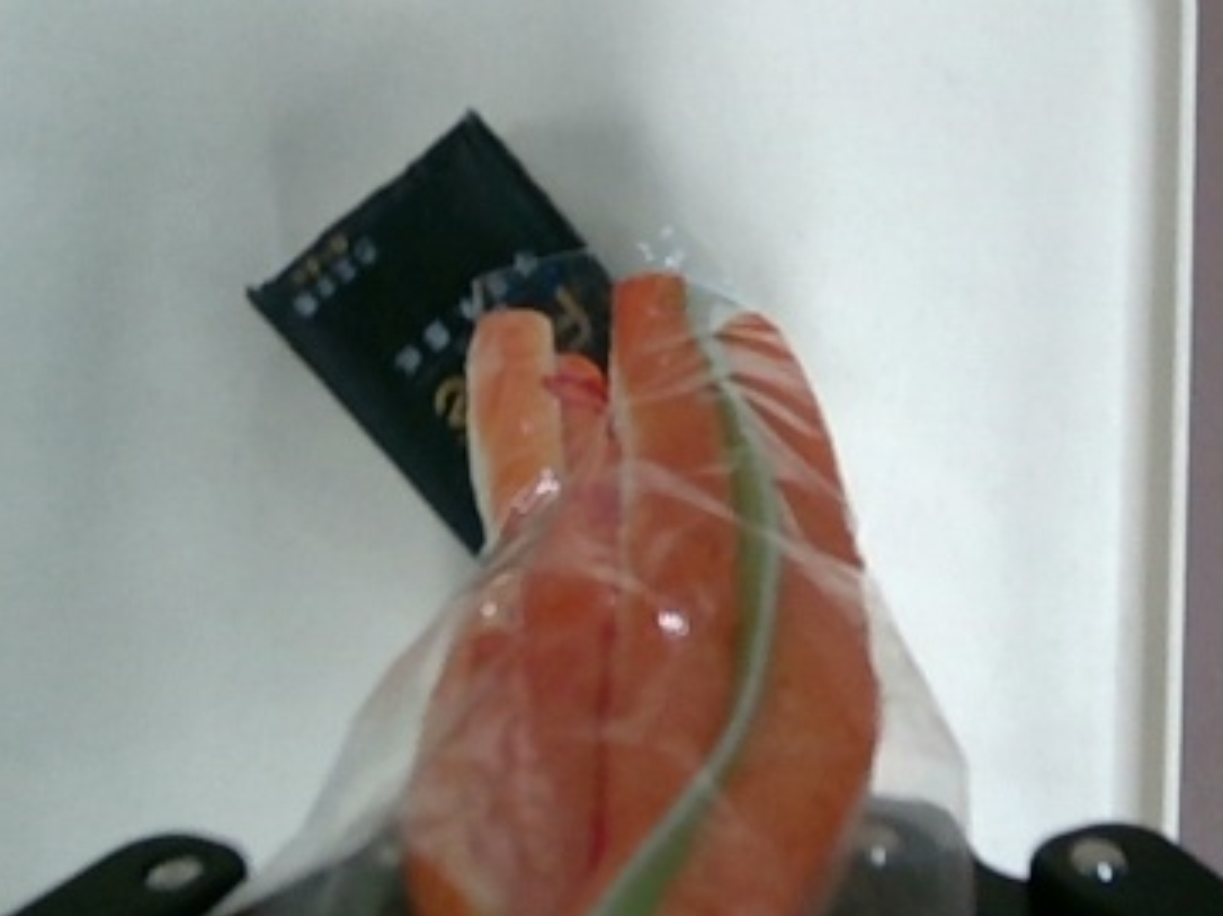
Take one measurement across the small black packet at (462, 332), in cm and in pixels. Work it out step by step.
Actual size ≈ 5.2 cm
Endpoints: (360, 423), (575, 233)
Size in the image = sqrt((575 - 360)^2 + (423 - 233)^2) = 287 px
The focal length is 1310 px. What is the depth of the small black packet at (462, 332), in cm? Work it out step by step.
Depth = focal length * actual size / size in the image = 1310 * 5.2 / 287 = 23.7 cm
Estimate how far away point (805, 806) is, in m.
0.104
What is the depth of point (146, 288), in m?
0.261
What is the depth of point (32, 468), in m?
0.257
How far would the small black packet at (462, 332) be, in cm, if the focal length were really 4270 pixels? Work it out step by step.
Depth = focal length * actual size / size in the image = 4270 * 5.2 / 287 = 77.4 cm
